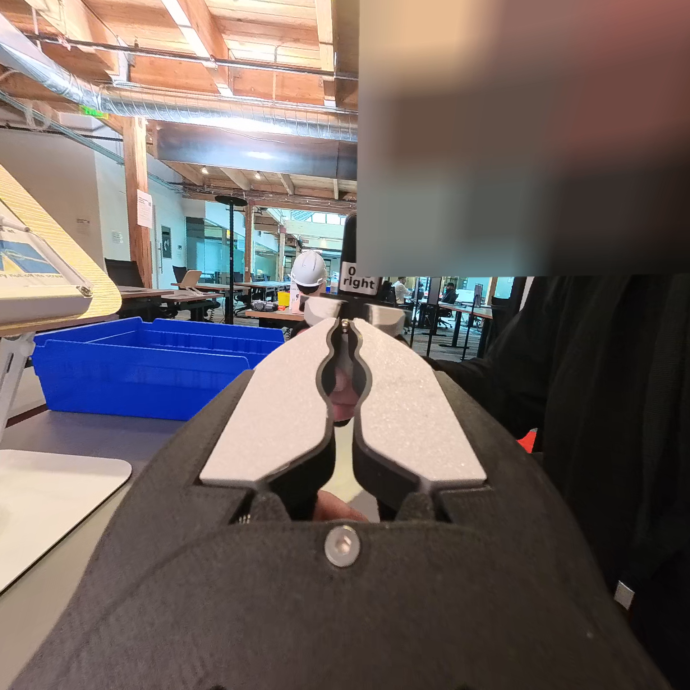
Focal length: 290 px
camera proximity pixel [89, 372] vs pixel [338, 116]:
pixel [89, 372]
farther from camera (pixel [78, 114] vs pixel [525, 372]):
pixel [78, 114]
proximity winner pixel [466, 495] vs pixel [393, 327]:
pixel [466, 495]
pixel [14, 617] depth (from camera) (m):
0.167
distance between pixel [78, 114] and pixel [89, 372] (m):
6.564
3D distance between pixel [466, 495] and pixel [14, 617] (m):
0.272
